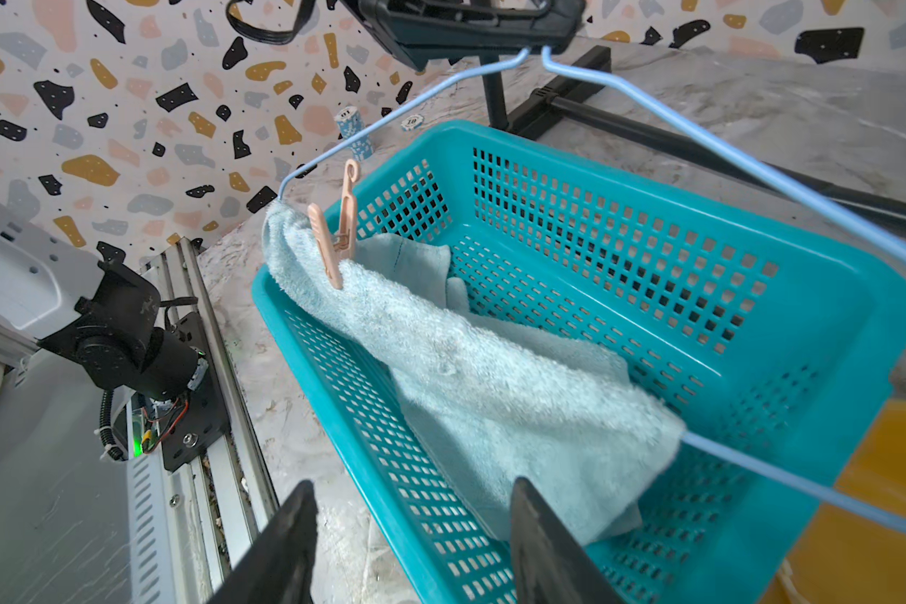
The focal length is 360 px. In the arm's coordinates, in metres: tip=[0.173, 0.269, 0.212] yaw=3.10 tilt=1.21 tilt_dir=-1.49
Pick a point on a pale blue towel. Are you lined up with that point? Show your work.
Pale blue towel: at (538, 411)
Where the gripper would land if lowered straight down: (499, 573)
Gap right in the image: about 0.036 m
Gap up in the image: about 0.043 m
Image right, in the arm's axes = (cos(yaw), sin(yaw)) = (cos(3.10), sin(3.10)) = (-0.999, 0.042)
Image up, in the arm's axes = (-sin(yaw), cos(yaw)) = (-0.042, -0.999)
Move = gap right * image right + gap up * image up = 0.036 * (-0.999, 0.042) + 0.043 * (-0.042, -0.999) = (-0.038, -0.041) m
New position = tip + move = (0.173, 0.269) + (-0.038, -0.041) = (0.135, 0.228) m
Distance to move = sqrt((-0.038)^2 + (-0.041)^2) = 0.056 m
Lined up (within 0.02 m)? 0.056 >= 0.02, so no
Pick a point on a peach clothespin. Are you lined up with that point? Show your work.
Peach clothespin: at (340, 249)
Where the gripper would land if lowered straight down: (499, 573)
Gap right in the image: about -0.065 m
Gap up in the image: about 0.152 m
Image right, in the arm's axes = (cos(yaw), sin(yaw)) = (cos(3.10), sin(3.10)) = (-0.999, 0.042)
Image up, in the arm's axes = (-sin(yaw), cos(yaw)) = (-0.042, -0.999)
Move = gap right * image right + gap up * image up = -0.065 * (-0.999, 0.042) + 0.152 * (-0.042, -0.999) = (0.059, -0.155) m
New position = tip + move = (0.173, 0.269) + (0.059, -0.155) = (0.232, 0.114) m
Distance to move = sqrt(0.059^2 + (-0.155)^2) = 0.166 m
Lined up (within 0.02 m)? 0.166 >= 0.02, so no
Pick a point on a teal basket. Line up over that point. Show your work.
Teal basket: at (758, 323)
Where the gripper would land if lowered straight down: (499, 573)
Gap right in the image: about 0.178 m
Gap up in the image: about 0.113 m
Image right, in the arm's axes = (cos(yaw), sin(yaw)) = (cos(3.10), sin(3.10)) = (-0.999, 0.042)
Image up, in the arm's axes = (-sin(yaw), cos(yaw)) = (-0.042, -0.999)
Move = gap right * image right + gap up * image up = 0.178 * (-0.999, 0.042) + 0.113 * (-0.042, -0.999) = (-0.183, -0.105) m
New position = tip + move = (0.173, 0.269) + (-0.183, -0.105) = (-0.010, 0.164) m
Distance to move = sqrt((-0.183)^2 + (-0.105)^2) = 0.211 m
Lined up before moving (within 0.02 m)? 0.211 >= 0.02, so no
